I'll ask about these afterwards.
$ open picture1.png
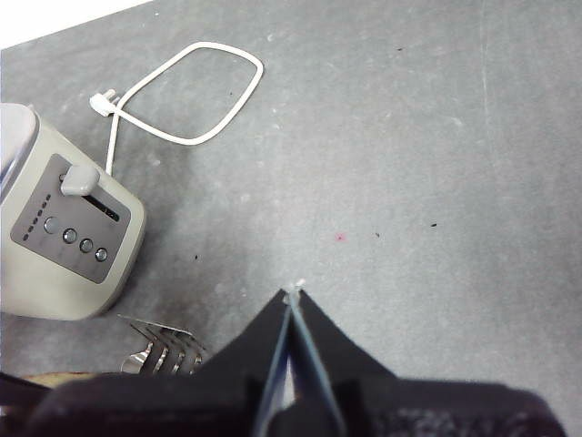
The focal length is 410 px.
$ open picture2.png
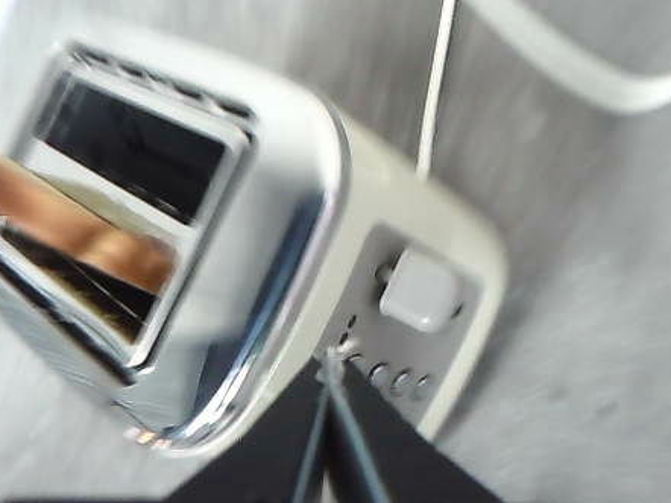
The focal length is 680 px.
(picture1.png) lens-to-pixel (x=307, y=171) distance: 456 mm
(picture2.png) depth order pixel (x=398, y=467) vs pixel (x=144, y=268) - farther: pixel (x=144, y=268)
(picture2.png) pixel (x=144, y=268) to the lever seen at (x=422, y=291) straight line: 109 mm
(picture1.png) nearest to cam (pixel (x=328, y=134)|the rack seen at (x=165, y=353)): the rack seen at (x=165, y=353)
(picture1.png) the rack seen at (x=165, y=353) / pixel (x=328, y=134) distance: 290 mm
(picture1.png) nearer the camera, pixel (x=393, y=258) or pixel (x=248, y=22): pixel (x=393, y=258)
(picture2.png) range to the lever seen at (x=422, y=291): 250 mm
